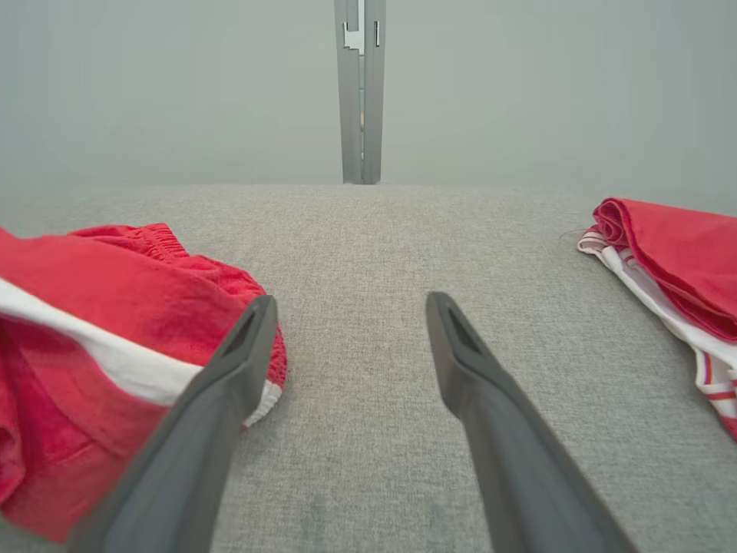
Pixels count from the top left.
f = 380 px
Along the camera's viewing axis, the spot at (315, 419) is 18.5 cm out.
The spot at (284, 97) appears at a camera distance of 64.6 cm.
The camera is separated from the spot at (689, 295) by 22.7 cm.
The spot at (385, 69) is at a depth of 62.0 cm.
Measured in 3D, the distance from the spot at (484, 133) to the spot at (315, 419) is 62.8 cm.
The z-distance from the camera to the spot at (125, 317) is 13.5 cm.
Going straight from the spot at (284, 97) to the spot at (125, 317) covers 61.0 cm.
